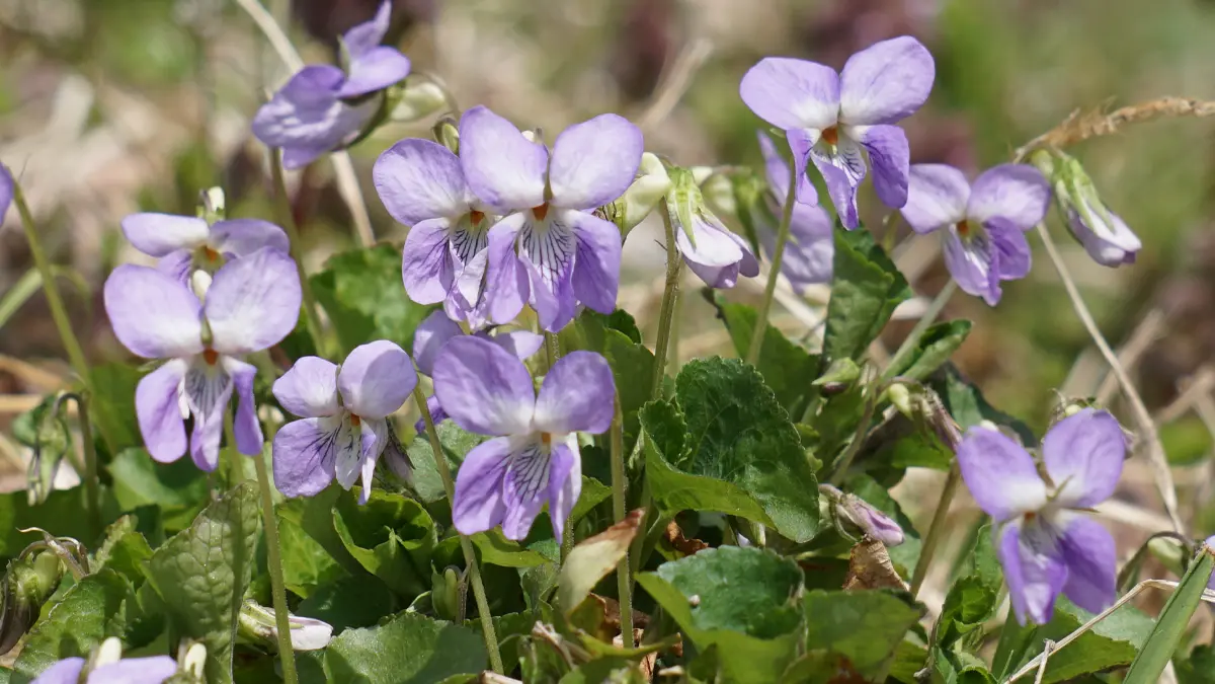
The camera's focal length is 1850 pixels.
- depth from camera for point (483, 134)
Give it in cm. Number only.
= 20.1
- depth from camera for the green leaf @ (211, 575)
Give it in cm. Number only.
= 20.9
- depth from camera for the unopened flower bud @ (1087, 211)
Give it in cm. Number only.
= 24.7
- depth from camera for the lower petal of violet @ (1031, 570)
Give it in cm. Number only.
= 19.8
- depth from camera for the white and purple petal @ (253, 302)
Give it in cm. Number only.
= 20.0
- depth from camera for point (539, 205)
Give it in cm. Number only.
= 20.4
